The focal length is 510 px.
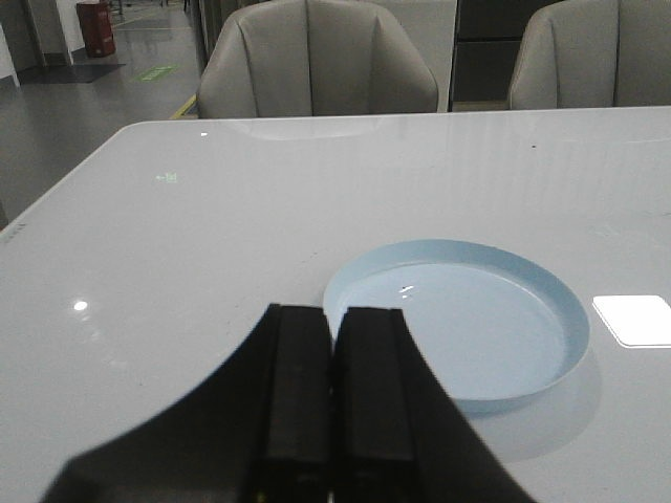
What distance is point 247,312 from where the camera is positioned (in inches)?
15.78

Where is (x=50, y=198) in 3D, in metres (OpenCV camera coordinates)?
(-0.335, -0.035, 0.609)

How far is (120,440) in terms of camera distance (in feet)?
0.220

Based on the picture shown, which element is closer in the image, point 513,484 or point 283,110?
point 513,484

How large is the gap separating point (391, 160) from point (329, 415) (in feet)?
2.058

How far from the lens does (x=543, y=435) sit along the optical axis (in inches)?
11.59

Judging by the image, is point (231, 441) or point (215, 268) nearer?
point (231, 441)

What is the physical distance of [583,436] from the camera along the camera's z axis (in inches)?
11.53

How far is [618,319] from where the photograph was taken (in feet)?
1.260

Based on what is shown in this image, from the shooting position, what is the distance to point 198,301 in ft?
1.368

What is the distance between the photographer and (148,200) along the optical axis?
1.963 ft

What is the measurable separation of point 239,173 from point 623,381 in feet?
1.598

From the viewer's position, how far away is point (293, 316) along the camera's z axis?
0.107 meters

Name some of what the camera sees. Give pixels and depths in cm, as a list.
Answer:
- plate (546,292): 40.7 cm

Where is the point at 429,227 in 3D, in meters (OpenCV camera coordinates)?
(0.094, 0.000, 0.520)

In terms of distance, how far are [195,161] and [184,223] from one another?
0.189 meters

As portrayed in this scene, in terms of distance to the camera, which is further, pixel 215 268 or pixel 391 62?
pixel 391 62

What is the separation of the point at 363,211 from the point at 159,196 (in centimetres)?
24.2
